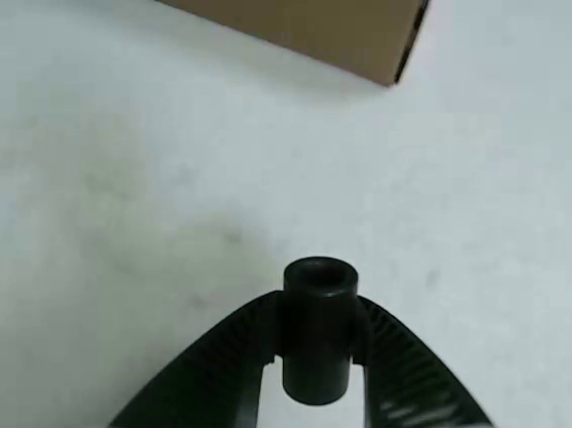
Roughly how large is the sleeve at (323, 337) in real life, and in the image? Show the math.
Actual size ~ 4.3 cm
Endpoints: (323, 257), (323, 405)
Apparent size = 405 - 257 = 148 px
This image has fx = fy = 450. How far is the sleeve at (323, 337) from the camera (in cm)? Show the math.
Distance = focal length * actual size / apparent size = 450 * 4.3 / 148 = 13.1 cm
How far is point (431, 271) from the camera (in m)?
0.19
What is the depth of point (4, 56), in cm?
20.0
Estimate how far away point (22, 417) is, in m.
0.16
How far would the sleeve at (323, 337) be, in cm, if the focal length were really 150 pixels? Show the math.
Distance = focal length * actual size / apparent size = 150 * 4.3 / 148 = 4.4 cm
